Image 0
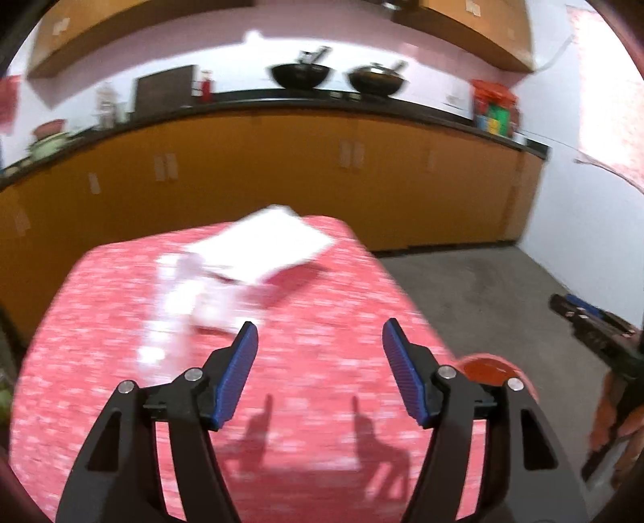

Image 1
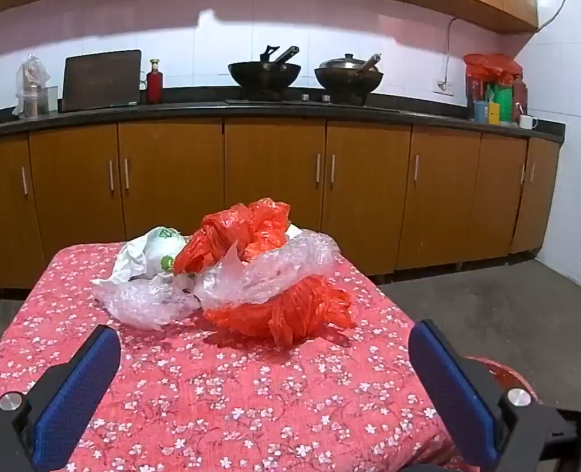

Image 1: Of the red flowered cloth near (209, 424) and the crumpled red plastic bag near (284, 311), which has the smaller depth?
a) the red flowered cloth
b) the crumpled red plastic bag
a)

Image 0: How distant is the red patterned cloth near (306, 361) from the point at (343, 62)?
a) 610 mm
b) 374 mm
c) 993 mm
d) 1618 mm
d)

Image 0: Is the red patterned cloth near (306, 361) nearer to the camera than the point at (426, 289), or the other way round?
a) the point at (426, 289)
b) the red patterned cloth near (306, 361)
b)

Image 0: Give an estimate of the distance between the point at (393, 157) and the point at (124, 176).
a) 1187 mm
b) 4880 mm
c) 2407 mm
a)

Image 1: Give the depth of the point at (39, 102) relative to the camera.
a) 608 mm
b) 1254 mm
b)

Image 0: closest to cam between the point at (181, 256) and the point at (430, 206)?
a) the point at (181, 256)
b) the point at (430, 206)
a)

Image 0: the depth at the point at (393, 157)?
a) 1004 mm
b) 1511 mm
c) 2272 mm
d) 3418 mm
a)

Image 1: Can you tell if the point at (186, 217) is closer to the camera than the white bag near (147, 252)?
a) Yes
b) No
b)

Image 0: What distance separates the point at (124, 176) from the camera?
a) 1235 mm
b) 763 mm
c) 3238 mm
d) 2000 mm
b)

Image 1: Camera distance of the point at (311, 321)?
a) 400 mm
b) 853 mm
a)

